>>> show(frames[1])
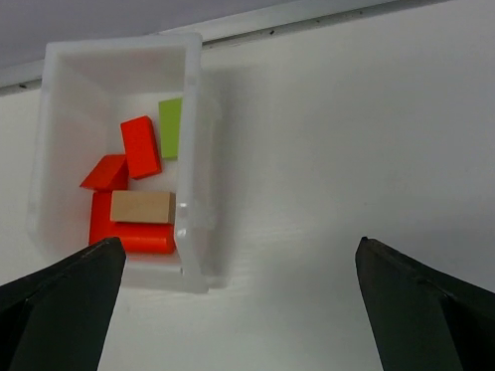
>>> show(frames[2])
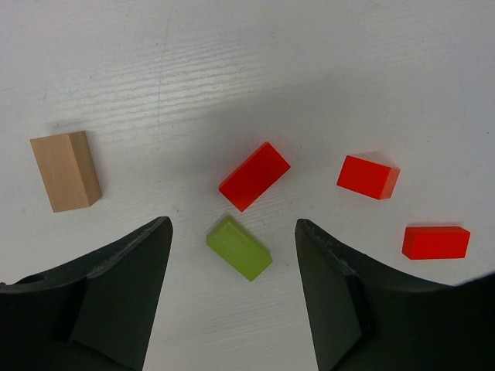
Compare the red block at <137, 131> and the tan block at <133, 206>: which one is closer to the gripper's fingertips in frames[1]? The tan block
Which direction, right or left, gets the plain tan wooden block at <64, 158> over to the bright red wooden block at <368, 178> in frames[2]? Right
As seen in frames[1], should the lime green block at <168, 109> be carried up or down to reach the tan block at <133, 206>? Down
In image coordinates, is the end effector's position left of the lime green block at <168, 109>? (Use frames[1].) No
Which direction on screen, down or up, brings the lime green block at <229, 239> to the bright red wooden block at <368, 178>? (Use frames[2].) Up
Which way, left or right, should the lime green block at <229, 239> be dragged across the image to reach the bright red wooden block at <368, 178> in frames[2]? Right
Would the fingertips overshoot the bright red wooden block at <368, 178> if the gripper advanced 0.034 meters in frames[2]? No
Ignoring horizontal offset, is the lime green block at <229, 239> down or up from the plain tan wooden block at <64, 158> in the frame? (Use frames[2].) Down
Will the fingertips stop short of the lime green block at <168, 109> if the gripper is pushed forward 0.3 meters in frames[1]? No
